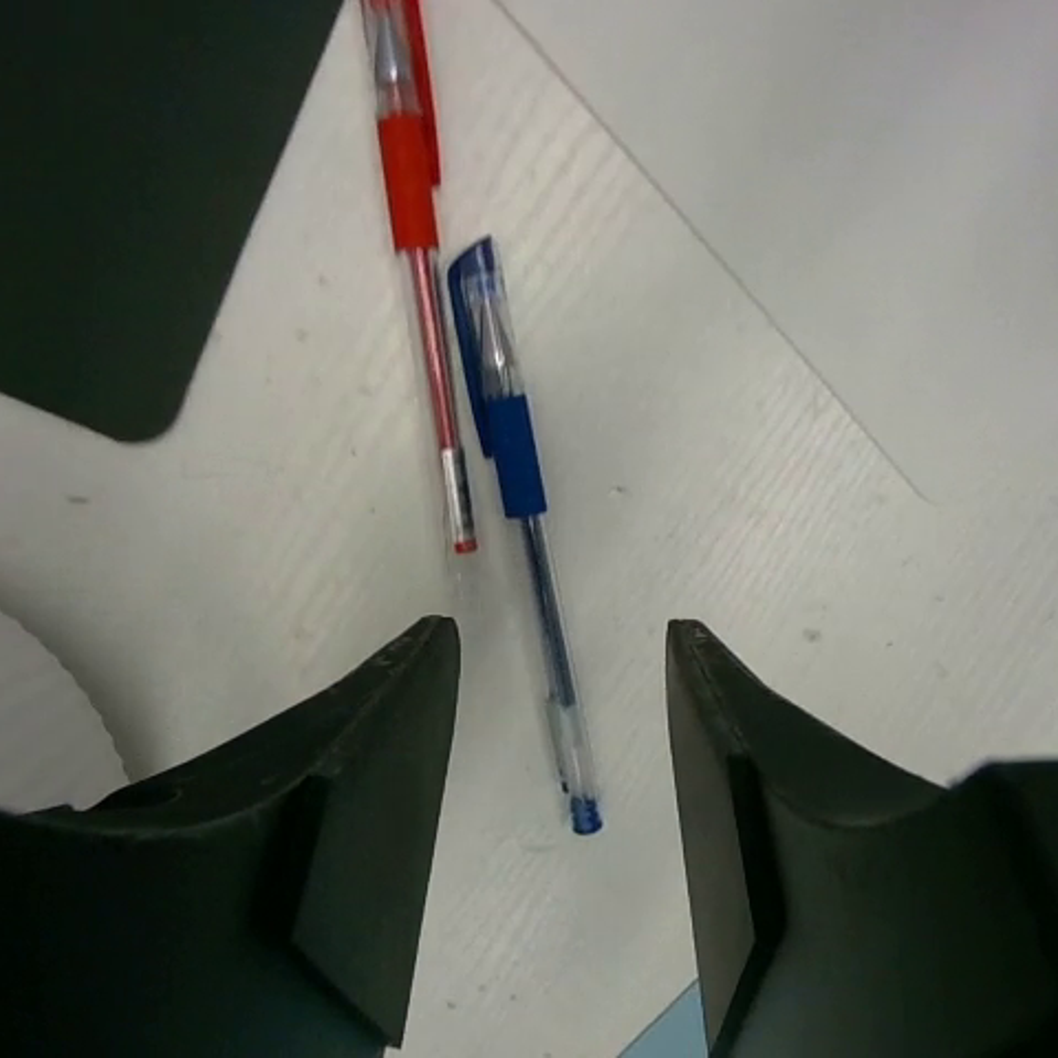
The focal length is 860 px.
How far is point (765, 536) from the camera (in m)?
0.224
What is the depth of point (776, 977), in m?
0.067
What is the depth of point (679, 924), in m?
0.238
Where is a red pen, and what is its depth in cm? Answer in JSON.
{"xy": [406, 133], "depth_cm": 19.2}
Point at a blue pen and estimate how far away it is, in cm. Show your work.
Pixel: (477, 281)
Opposite edges: (467, 251), (586, 834)
Apparent size = √((586 − 467)² + (834 − 251)²) = 595 px
True size ≈ 14.9 cm
Distance from the camera = focal length × true size / apparent size = 860 × 14.9 / 595 = 21.5 cm
